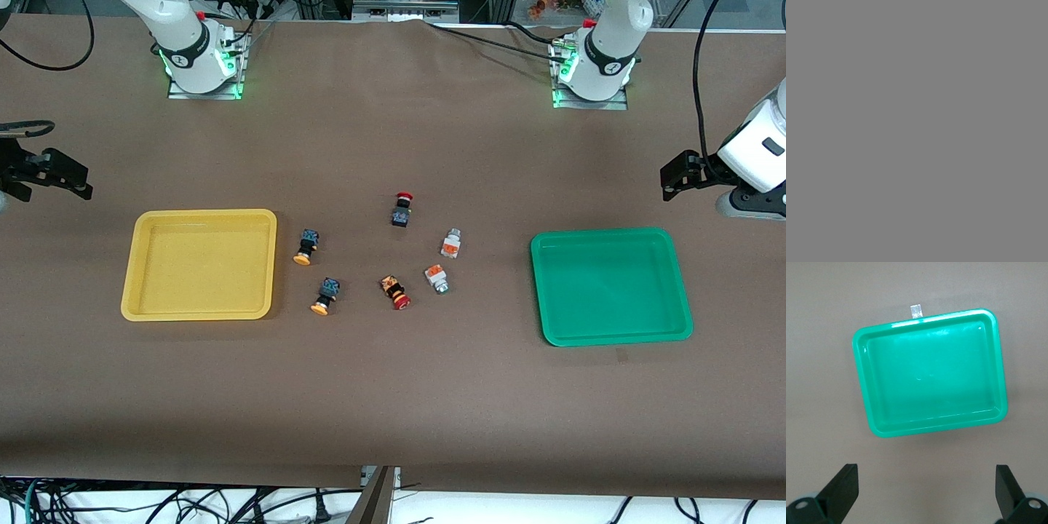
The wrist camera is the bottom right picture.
Operator: Moving forward 6 in along where it's aimed, does the hand stay short of the green tray @ (928, 373)?
1. Yes
2. No
Robot: 1.
Operator: Is the gripper's aim off the green tray @ (928, 373) by no more than 0.9 in?
1. No
2. Yes
Robot: 1.
